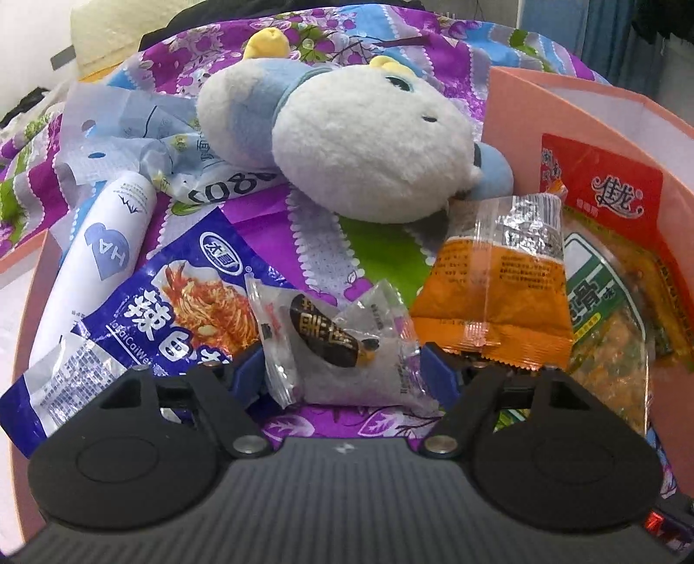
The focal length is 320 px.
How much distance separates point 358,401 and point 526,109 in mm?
218

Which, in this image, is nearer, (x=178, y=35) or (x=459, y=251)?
(x=459, y=251)

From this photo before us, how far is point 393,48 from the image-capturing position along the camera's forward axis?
16.00 inches

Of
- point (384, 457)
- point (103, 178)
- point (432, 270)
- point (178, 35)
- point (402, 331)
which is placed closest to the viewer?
point (384, 457)

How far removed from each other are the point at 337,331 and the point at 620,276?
0.522ft

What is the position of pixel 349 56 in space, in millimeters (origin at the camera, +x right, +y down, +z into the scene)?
(5, -291, 369)

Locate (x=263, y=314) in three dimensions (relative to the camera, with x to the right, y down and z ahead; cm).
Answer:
(-3.6, 1.9, 13.9)

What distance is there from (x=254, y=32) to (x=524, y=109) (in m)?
0.362

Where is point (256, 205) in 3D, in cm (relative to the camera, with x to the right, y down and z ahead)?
(-7.6, -5.7, 26.4)

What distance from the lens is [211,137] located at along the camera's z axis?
0.766 ft

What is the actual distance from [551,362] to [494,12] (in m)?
2.044

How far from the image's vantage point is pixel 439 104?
175 millimetres

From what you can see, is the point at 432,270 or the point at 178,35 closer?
the point at 432,270

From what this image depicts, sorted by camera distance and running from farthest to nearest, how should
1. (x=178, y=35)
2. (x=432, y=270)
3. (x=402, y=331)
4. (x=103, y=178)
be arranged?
(x=178, y=35) → (x=103, y=178) → (x=432, y=270) → (x=402, y=331)

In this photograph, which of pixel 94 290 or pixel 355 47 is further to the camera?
pixel 355 47

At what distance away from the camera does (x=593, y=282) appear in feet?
0.467

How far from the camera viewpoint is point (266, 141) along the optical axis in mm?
218

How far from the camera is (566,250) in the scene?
0.157 meters

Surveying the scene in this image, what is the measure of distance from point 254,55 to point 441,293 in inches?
9.55

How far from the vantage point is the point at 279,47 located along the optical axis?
0.750 feet

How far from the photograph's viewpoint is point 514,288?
0.483 ft

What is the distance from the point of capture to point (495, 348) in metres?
0.152

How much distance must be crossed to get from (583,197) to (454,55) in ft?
1.330
